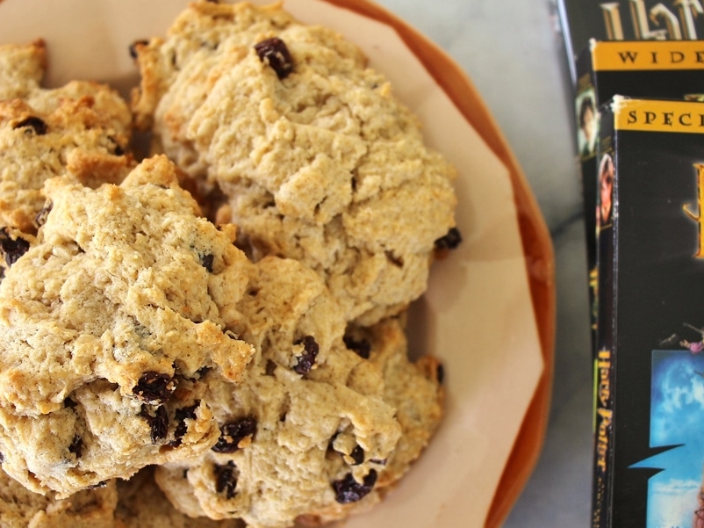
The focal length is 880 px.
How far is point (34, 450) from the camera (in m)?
0.205
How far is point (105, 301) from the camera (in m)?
0.212
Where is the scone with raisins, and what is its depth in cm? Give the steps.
Pixel: (106, 336)
Edge pixels: (21, 482), (185, 194)
Size in pixels = sqrt((185 - 21)^2 + (482 - 194)^2) = 331 px
Real size: about 8.0 cm
Depth = focal length * real size / size in pixels = 880 * 8.0 / 331 = 21.3 cm
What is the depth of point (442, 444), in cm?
28.4
